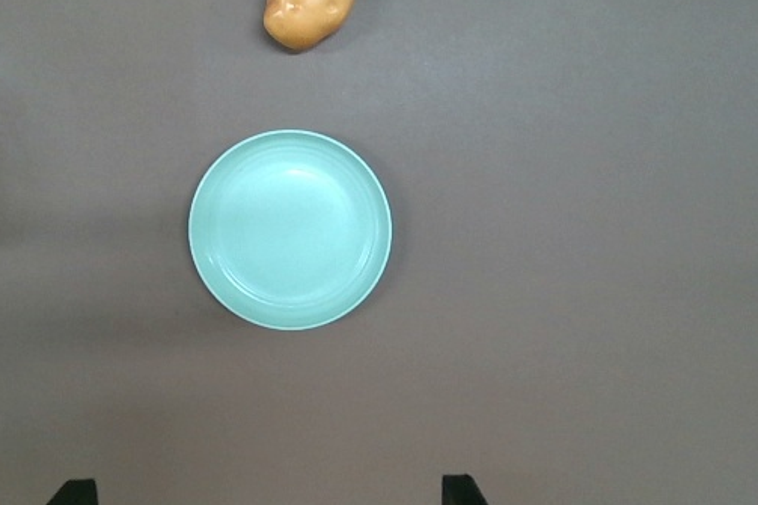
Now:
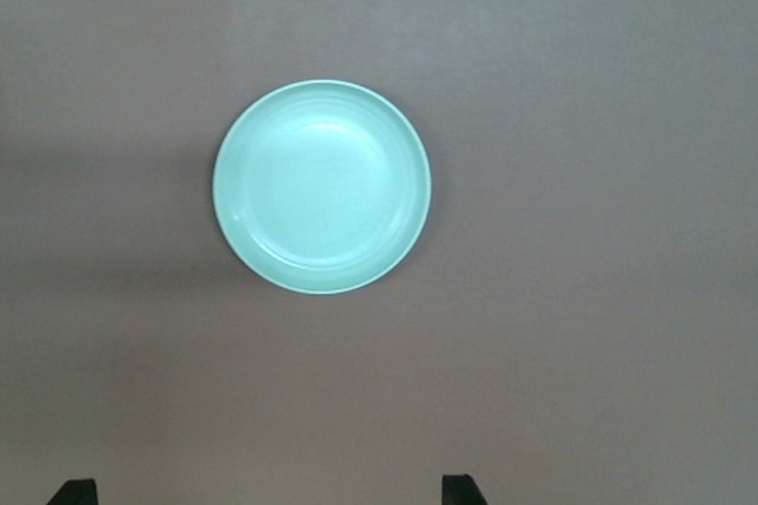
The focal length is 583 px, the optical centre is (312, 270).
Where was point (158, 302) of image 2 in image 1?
[145, 348]
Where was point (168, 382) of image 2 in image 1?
[158, 425]
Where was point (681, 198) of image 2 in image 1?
[632, 216]
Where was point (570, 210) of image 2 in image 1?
[528, 234]
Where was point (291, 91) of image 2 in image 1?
[255, 142]
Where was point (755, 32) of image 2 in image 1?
[679, 60]
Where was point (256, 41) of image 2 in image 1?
[221, 100]
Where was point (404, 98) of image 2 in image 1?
[361, 142]
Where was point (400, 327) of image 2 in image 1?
[377, 358]
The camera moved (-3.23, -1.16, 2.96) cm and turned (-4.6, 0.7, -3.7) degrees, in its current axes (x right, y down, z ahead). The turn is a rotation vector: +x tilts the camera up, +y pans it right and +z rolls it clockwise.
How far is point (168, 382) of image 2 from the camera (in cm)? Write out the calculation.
Same point in image 1: (158, 425)
Lens distortion: small
Without the rotation = (158, 425) rotated by (4.6, -0.7, 3.7) degrees = (145, 366)
Shift in x = 145 - 168 = -23 px
Pixels from centre = 145 - 312 = -167 px
Depth = (focal length * move right - pixels from centre * move ahead) / shift = (583 * (-3.23) - (-167) * 2.96) / (-23) = (-1883.09 - (-494.32)) / (-23) = -1388.77 / (-23) = 60.4 cm
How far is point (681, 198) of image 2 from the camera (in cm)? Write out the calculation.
Same point in image 1: (632, 216)
Lens distortion: small
Without the rotation = (632, 216) rotated by (4.6, -0.7, 3.7) degrees = (630, 190)
Shift in x = 630 - 681 = -51 px
Pixels from centre = 630 - 312 = 318 px
Depth = (focal length * move right - pixels from centre * move ahead) / shift = (583 * (-3.23) - 318 * 2.96) / (-51) = (-1883.09 - 941.28) / (-51) = -2824.37 / (-51) = 55.4 cm
